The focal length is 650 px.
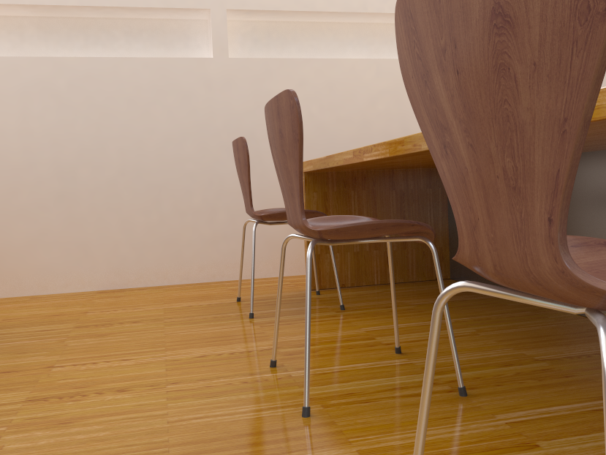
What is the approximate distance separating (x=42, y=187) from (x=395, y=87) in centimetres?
199

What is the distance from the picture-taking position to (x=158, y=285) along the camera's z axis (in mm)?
3487

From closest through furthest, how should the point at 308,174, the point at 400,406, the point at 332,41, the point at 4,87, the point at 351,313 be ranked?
the point at 400,406
the point at 351,313
the point at 308,174
the point at 4,87
the point at 332,41

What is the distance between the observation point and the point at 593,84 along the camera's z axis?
44cm

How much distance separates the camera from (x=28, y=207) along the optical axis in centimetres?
333

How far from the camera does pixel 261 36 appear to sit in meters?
3.76

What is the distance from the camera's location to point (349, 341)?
201 cm

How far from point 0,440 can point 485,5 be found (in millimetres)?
1251

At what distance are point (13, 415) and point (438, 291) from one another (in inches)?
73.7

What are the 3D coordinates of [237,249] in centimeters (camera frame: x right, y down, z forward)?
(-36, 12, 357)

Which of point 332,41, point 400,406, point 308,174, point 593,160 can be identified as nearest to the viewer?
point 400,406

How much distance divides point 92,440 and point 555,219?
1.08 m

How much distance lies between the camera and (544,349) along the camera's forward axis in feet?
5.89

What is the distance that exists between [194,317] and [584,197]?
149cm

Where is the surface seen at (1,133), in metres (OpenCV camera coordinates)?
(-1.51, -0.47, 3.29)

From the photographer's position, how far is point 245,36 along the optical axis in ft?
12.3

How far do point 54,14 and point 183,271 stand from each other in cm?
153

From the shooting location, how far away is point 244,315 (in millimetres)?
2522

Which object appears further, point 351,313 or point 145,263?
point 145,263

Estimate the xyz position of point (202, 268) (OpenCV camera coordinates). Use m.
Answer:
(-0.55, 0.22, 3.53)

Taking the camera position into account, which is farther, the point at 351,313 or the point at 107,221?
the point at 107,221

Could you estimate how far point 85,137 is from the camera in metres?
3.37
